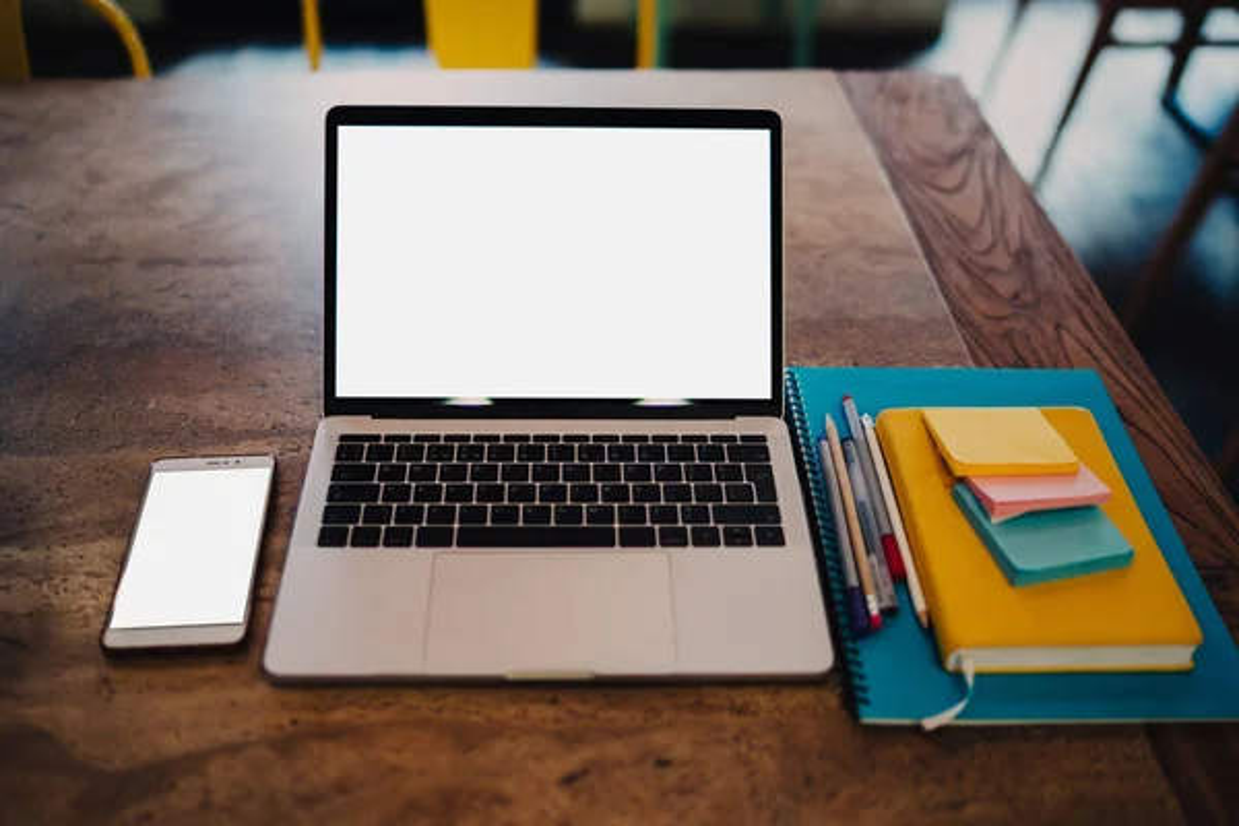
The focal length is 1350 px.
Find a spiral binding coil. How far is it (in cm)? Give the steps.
Location: (827, 539)
Endpoints: (789, 370), (864, 705)
Apparent span = √((864 - 789)² + (705 - 370)²) = 343 px
Real span ≈ 20.2 cm
Distance = focal length × real span / apparent span = 1350 × 20.2 / 343 = 79.5 cm
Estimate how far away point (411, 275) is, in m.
0.846
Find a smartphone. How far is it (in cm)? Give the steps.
Location: (193, 556)
Endpoints: (149, 647), (236, 457)
Apparent span = √((236 - 149)² + (647 - 457)²) = 209 px
Real span ≈ 12.1 cm
Distance = focal length × real span / apparent span = 1350 × 12.1 / 209 = 78.2 cm
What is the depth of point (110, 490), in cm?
83.4
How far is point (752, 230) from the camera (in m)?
0.851
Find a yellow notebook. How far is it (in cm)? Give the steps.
Location: (1039, 610)
Endpoints: (878, 432), (1188, 668)
Apparent span = √((1188 - 878)² + (668 - 432)²) = 390 px
Real span ≈ 21.3 cm
Distance = focal length × real span / apparent span = 1350 × 21.3 / 390 = 73.7 cm
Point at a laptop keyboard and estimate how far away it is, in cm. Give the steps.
Location: (550, 492)
Endpoints: (327, 492), (777, 496)
Apparent span = √((777 - 327)² + (496 - 492)²) = 450 px
Real span ≈ 27.0 cm
Distance = focal length × real span / apparent span = 1350 × 27.0 / 450 = 81.0 cm
